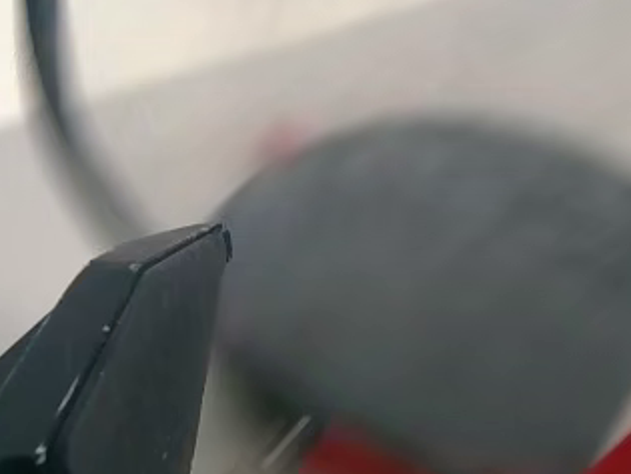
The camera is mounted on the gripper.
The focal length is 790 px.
Input: i need the depth for the point at x=365, y=139
Output: 318mm
Input: I'd like the distance from the camera to the point at x=467, y=339.
Output: 229mm
Input: Of the point at x=255, y=223 and the point at x=467, y=137, which lies nearer to the camera?
Output: The point at x=255, y=223
Input: Is the point at x=359, y=449 further away from the camera than the point at x=599, y=247?
Output: No
Input: Distance between the point at x=467, y=339 and the point at x=365, y=139 please
Output: 116mm
Input: What is the distance between the camera and the point at x=405, y=249?
Output: 262mm
Input: In the actual world, the point at x=359, y=449 is how far from the point at x=467, y=137?
Output: 162mm
